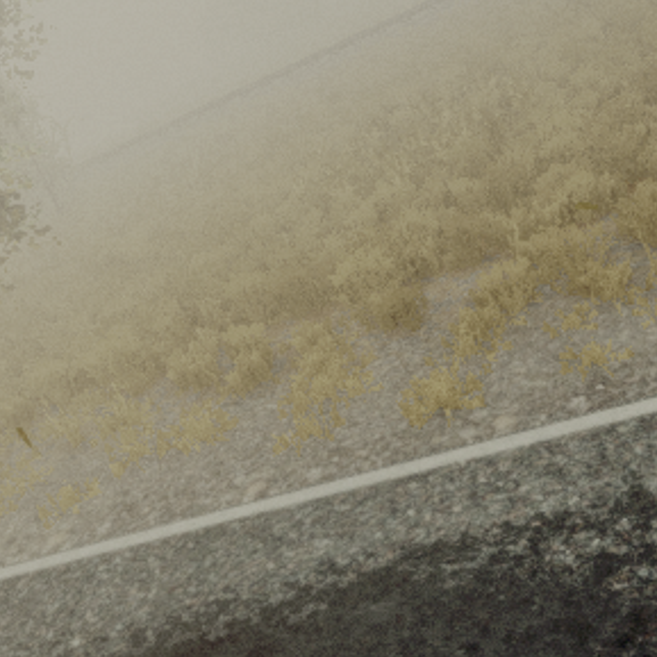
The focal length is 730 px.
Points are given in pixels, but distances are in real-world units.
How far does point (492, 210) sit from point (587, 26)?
7998 mm

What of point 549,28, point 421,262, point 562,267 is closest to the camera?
point 562,267

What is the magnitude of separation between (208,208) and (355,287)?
27.2ft

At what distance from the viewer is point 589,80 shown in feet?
38.8

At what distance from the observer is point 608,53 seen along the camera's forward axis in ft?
38.9

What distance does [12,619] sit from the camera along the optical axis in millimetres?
5275

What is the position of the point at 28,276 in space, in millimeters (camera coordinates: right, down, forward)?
(-6814, -1193, 15785)

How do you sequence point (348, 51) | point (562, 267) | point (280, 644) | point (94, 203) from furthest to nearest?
point (348, 51) → point (94, 203) → point (562, 267) → point (280, 644)

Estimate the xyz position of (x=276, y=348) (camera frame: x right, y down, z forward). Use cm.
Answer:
(-62, 22, 815)

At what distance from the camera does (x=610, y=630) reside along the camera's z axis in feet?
11.4

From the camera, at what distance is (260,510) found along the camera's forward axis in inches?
211

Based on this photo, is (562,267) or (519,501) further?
(562,267)

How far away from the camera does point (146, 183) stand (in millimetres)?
20804

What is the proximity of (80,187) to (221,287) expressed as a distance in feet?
67.2

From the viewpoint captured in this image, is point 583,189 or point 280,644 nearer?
point 280,644

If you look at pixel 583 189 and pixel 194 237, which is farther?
pixel 194 237

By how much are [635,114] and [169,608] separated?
26.6 ft

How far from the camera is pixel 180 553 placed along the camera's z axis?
524cm

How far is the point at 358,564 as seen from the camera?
175 inches

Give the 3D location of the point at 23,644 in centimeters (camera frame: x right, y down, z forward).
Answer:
(-215, 221, 495)

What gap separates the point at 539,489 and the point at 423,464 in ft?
2.91

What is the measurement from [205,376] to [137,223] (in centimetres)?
884
